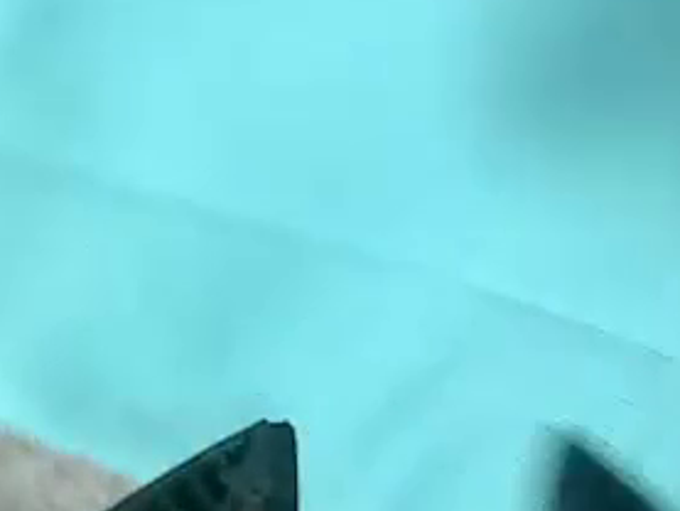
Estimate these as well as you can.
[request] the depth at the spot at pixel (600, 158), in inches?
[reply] 7.4 in.
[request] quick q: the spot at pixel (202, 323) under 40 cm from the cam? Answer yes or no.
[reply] Yes.
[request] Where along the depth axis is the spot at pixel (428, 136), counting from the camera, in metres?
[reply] 0.187 m.
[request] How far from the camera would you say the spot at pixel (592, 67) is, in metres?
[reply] 0.181 m.
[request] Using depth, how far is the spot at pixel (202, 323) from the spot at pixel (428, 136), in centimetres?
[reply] 5.5 cm.
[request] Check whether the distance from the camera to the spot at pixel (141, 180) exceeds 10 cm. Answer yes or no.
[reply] Yes.
